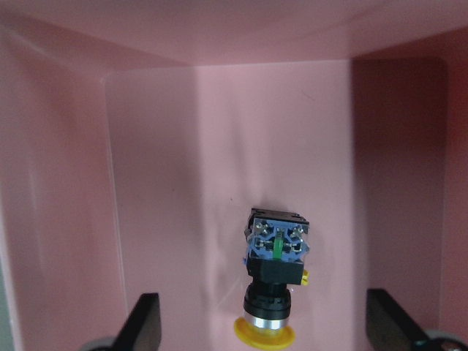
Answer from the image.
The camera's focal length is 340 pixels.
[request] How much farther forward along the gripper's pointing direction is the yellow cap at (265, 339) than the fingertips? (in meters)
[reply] 0.036 m
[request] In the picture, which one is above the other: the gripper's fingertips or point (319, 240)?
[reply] point (319, 240)
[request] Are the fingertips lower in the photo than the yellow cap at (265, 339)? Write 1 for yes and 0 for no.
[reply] 0
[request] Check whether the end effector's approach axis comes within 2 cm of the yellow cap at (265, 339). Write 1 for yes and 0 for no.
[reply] 0
